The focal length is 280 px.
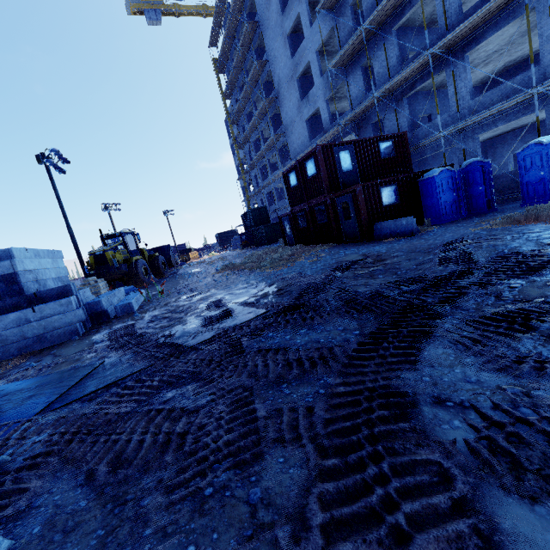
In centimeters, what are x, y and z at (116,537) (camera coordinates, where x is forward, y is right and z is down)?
(167, -96, 159)

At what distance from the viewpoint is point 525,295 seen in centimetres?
363

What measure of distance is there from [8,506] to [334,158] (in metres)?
15.5

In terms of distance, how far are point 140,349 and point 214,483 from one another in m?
3.97

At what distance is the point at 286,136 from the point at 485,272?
32523 millimetres

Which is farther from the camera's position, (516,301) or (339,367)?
(516,301)

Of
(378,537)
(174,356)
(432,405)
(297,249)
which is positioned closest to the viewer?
(378,537)

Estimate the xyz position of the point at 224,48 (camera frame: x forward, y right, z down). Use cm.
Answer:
(3934, -719, -3240)

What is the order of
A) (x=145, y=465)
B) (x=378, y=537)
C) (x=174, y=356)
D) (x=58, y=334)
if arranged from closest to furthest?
(x=378, y=537), (x=145, y=465), (x=174, y=356), (x=58, y=334)

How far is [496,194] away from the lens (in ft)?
47.4

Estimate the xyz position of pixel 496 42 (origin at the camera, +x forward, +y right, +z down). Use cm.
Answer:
(1453, 1169, -1228)

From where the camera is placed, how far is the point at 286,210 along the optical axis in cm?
3862

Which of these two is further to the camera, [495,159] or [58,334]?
[495,159]

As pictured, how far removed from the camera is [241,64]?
122 feet

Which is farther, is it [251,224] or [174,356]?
[251,224]

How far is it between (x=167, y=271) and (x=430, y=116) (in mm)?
23286

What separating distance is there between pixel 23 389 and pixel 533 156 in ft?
54.1

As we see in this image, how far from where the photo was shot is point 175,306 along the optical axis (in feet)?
28.8

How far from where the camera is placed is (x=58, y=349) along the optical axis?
22.2 feet

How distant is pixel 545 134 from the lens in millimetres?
18000

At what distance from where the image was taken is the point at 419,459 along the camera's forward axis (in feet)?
5.38

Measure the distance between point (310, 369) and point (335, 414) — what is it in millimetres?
958

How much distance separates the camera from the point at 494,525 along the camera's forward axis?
50.9 inches
